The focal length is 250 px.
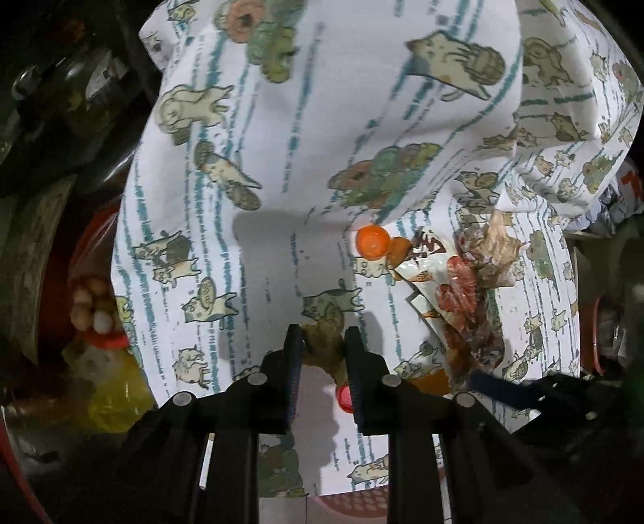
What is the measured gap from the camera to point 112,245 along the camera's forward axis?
0.275 metres

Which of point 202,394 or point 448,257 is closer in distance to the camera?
point 202,394

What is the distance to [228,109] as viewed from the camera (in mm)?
105

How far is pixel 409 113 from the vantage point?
0.276 feet

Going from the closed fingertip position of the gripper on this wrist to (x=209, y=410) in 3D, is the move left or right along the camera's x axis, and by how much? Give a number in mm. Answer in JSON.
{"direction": "left", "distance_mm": 36}

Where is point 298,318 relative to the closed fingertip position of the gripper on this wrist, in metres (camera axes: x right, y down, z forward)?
(-0.018, 0.006, 0.070)

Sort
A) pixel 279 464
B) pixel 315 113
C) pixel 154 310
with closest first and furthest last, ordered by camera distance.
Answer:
pixel 315 113 → pixel 279 464 → pixel 154 310

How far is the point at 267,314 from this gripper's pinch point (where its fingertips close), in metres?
0.081

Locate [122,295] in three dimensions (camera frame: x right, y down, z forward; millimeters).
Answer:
(-170, 23, 161)

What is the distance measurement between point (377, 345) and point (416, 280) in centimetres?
6.5

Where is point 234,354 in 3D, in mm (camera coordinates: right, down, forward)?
(-71, 70, 186)

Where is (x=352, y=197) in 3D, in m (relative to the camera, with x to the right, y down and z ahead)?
(0.021, -0.046, 0.153)

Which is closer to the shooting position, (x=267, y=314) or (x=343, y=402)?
(x=343, y=402)

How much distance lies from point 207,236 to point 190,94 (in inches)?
4.56

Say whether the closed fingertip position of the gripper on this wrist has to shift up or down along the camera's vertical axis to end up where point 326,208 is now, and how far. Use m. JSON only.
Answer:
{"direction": "up", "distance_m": 0.075}

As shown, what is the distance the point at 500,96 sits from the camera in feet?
0.235

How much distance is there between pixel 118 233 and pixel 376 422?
7.49 inches

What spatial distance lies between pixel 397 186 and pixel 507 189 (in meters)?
0.180

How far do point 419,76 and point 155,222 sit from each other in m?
0.170

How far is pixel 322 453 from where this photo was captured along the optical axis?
167 millimetres

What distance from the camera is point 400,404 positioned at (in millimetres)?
70

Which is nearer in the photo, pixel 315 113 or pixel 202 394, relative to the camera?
pixel 315 113

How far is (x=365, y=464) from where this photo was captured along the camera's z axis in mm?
165

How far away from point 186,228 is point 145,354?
121 millimetres

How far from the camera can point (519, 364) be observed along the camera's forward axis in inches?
7.89

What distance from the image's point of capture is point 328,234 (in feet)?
0.718

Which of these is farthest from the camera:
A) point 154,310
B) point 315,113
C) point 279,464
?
point 154,310
